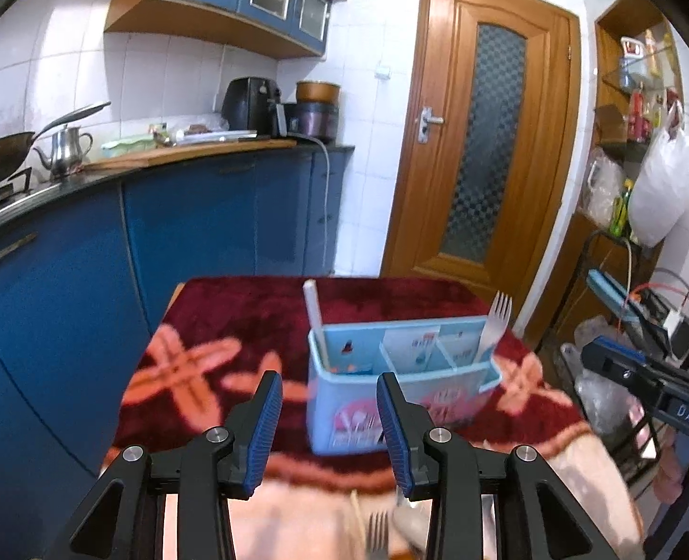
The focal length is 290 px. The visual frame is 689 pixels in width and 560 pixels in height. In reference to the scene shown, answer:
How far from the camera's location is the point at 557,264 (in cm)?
117.0

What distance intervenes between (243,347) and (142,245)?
1.367ft

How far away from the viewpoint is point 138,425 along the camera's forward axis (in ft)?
0.70

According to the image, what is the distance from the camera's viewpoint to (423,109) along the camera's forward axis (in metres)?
1.18

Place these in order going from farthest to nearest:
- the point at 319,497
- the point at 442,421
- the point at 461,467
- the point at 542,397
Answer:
1. the point at 542,397
2. the point at 442,421
3. the point at 319,497
4. the point at 461,467

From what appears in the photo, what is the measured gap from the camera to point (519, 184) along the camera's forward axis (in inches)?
47.52

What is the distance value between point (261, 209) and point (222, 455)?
0.97 meters

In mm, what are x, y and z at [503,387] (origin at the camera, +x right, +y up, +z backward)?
(227, -146, -349)

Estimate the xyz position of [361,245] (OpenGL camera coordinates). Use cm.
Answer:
(9.7, 20.0, -170.8)

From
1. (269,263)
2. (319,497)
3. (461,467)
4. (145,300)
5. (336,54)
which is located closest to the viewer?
(461,467)

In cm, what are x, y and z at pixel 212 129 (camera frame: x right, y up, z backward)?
(-45.3, 54.2, -86.0)

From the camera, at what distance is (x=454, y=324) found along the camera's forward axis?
27.5cm

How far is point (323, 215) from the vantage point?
144.4 cm

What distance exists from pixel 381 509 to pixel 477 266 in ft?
4.76

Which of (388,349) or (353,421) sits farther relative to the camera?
(388,349)

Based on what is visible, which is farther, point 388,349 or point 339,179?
point 339,179

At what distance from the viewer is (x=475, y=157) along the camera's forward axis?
122.6cm

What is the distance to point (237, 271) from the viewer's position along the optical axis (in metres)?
0.92

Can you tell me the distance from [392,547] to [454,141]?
4.759ft

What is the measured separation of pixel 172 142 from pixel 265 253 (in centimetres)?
54.8

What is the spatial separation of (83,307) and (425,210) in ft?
4.64

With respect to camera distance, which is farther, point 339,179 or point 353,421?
point 339,179

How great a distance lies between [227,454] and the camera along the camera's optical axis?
65mm
